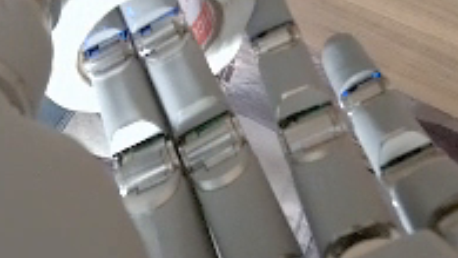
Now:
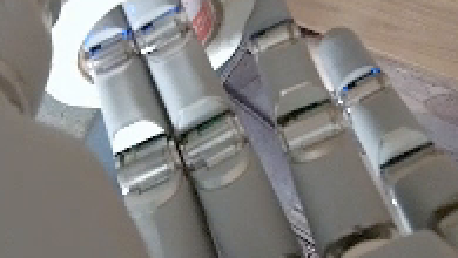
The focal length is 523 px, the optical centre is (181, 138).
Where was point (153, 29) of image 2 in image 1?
moved
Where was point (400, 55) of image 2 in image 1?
hidden
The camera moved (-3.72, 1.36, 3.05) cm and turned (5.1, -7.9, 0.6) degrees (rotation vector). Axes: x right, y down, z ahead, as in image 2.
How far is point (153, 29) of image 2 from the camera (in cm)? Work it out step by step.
Match in image 1: it moved, so can't triangulate
Depth ≈ 13.4 cm
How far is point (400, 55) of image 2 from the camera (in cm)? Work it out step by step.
Match in image 1: hidden, so can't triangulate
Depth ≈ 52.6 cm
